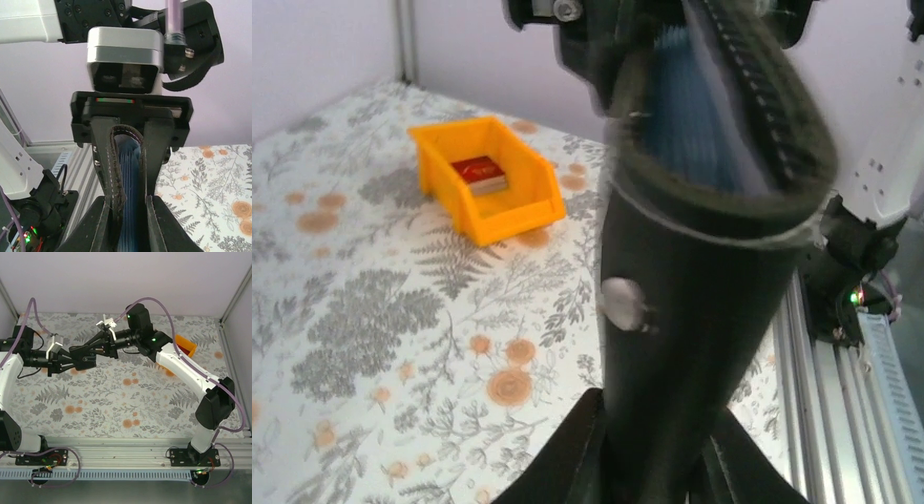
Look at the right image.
Query: Is the orange bin at pixel (511,217) or the card holder at pixel (691,315) the nearer one? Reply in plain English.
Result: Of the orange bin at pixel (511,217) and the card holder at pixel (691,315), nearest the camera position is the card holder.
Query: To pick up the orange bin at pixel (511,217), how wide is it across? Use inches. Reply in plain English.
Result: The orange bin at pixel (511,217) is roughly 6.6 inches across.
